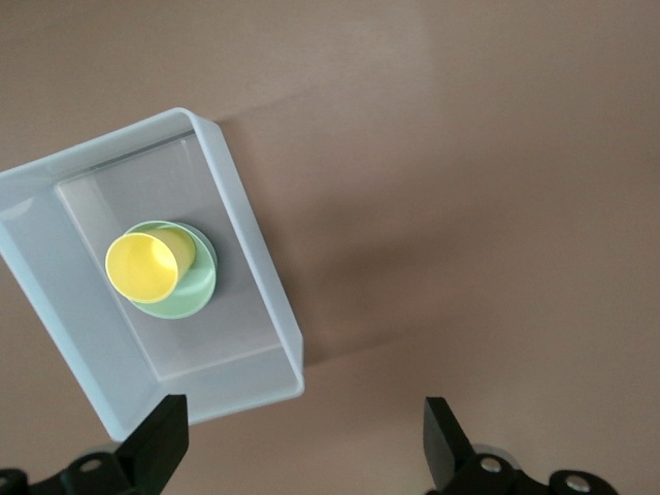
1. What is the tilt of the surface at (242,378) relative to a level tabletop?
approximately 89°
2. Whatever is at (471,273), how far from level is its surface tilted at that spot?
approximately 0°
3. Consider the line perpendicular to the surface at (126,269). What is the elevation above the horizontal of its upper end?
approximately 46°
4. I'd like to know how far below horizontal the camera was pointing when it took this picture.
approximately 74°
